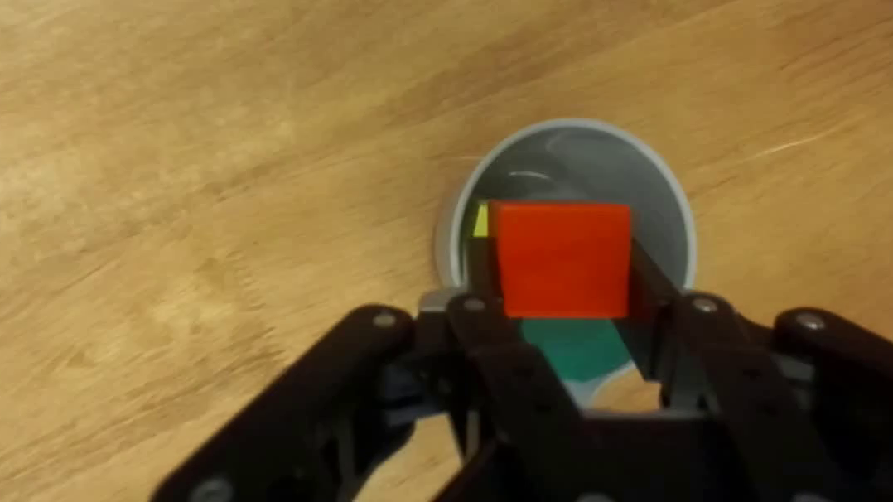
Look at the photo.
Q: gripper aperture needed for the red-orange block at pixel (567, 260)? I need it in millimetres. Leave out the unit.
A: 35
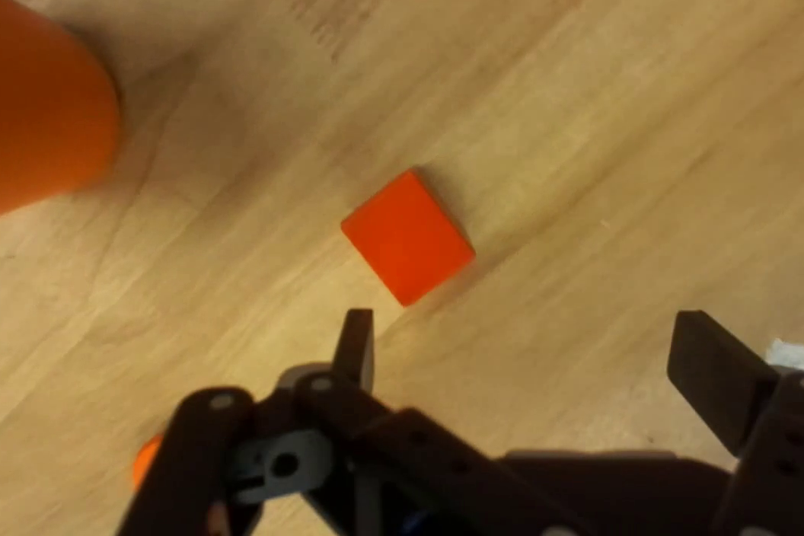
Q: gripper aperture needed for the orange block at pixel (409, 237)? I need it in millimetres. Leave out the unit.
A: 28
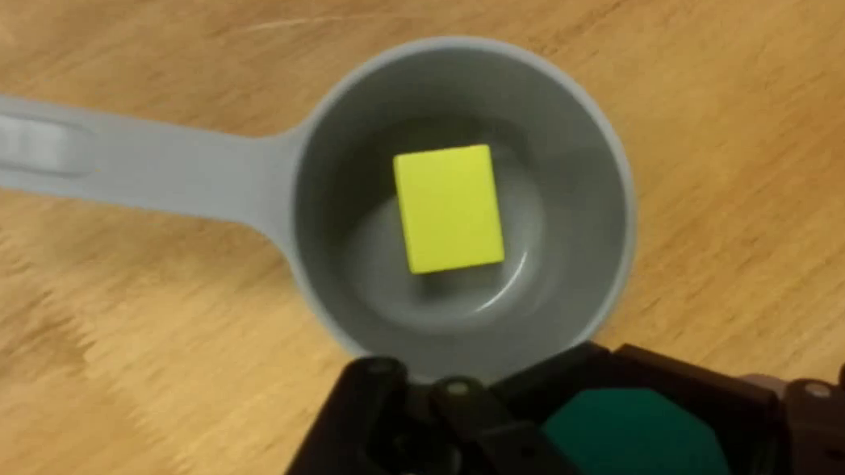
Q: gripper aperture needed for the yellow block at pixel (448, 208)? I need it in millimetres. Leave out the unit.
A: 27
